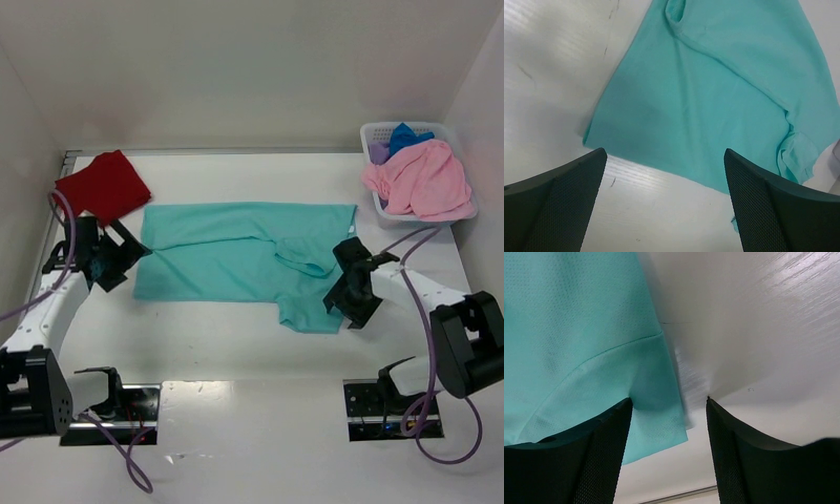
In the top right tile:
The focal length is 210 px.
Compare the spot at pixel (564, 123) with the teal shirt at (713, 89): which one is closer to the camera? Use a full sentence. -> In the depth comparison of the spot at pixel (564, 123) and the teal shirt at (713, 89), the closer one is the spot at pixel (564, 123).
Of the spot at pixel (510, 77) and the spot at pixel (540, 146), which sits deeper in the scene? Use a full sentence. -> In terms of distance to the camera, between the spot at pixel (510, 77) and the spot at pixel (540, 146) the larger belongs to the spot at pixel (540, 146).
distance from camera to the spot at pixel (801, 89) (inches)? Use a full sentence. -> The spot at pixel (801, 89) has a depth from the camera of 14.8 in.
